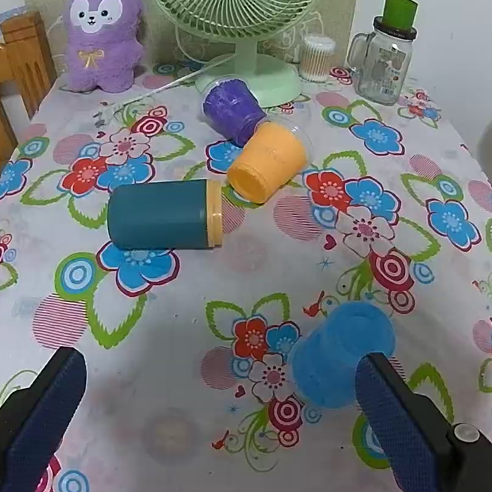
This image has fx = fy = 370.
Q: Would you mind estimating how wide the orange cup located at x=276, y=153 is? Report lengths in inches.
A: Best guess: 2.4 inches.
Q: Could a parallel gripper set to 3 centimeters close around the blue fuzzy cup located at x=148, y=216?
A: nope
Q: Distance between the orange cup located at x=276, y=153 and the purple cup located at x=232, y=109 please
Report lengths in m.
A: Around 0.106 meters.
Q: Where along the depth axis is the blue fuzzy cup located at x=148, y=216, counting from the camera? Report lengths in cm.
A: 34.2 centimeters.
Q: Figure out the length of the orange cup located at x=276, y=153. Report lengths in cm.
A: About 10.2 centimeters.
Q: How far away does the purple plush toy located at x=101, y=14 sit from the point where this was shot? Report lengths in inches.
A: Roughly 18.9 inches from the viewpoint.
